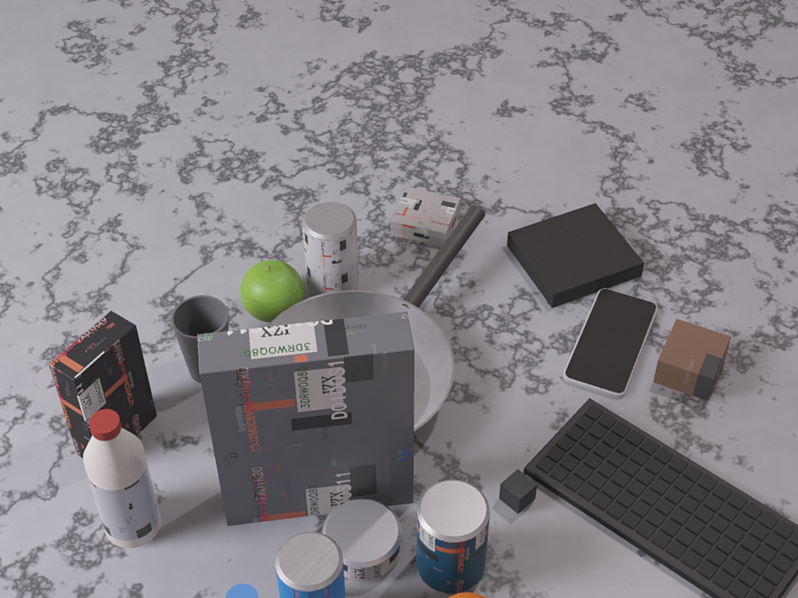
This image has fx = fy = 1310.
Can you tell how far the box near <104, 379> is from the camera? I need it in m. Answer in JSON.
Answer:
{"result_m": 1.41}
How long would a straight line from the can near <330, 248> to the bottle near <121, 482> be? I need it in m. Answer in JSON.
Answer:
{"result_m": 0.40}
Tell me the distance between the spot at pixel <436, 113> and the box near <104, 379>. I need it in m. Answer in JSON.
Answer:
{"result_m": 0.72}
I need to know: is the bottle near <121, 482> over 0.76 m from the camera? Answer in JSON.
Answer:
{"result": true}
